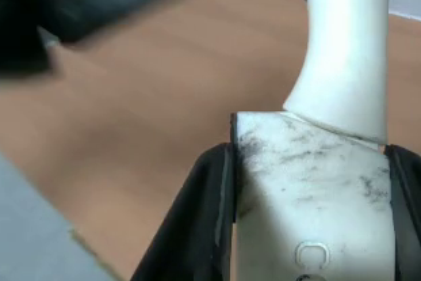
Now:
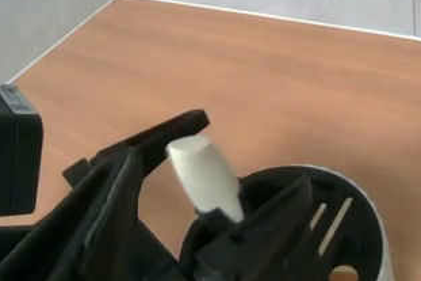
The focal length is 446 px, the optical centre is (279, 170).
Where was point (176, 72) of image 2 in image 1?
[238, 49]
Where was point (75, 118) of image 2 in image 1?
[129, 86]
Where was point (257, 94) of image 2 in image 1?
hidden
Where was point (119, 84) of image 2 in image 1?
[177, 56]
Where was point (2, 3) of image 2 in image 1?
out of view
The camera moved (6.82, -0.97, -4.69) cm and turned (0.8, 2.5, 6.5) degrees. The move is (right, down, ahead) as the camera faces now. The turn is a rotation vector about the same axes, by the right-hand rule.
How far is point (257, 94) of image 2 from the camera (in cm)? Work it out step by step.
Same point in image 1: hidden, so can't triangulate
Depth ≈ 79.1 cm
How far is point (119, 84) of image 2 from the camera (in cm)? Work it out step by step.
Same point in image 1: (177, 56)
Lens distortion: small
Corrected for the turn = (177, 56) rotated by (-0.8, -2.5, -6.5) degrees = (145, 75)
Parallax in x = 145 - 119 = 26 px
Pixels from centre = 145 - 279 = -134 px
Depth = (focal length * move right - pixels from centre * move ahead) / parallax = (446 * 6.82 - (-134) * (-4.69)) / 26 = (3041.72 - 628.46) / 26 = 2413.26 / 26 = 92.8 cm
